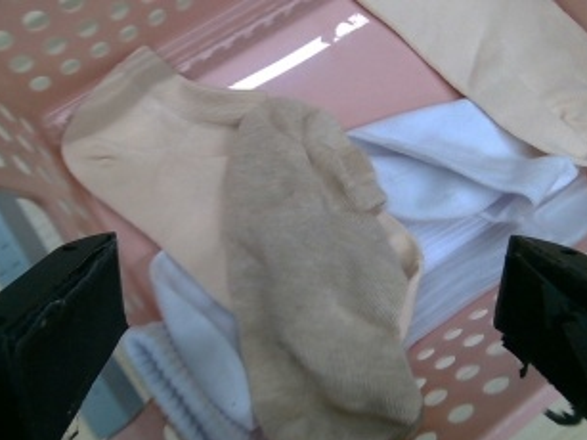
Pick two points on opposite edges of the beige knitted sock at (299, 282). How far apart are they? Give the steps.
Actual span: about 6.9 cm
Endpoints: (232, 295), (400, 264)
Span in pixels = sqrt((400 - 232)^2 + (295 - 264)^2) = 171 px
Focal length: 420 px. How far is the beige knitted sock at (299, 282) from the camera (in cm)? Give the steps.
Depth = focal length * actual span / span in pixels = 420 * 6.9 / 171 = 16.9 cm
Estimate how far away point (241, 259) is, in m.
0.176
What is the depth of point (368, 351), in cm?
14.9
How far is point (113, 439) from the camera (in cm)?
11.3
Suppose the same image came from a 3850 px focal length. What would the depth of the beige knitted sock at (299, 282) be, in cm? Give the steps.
Depth = focal length * actual span / span in pixels = 3850 * 6.9 / 171 = 155.4 cm
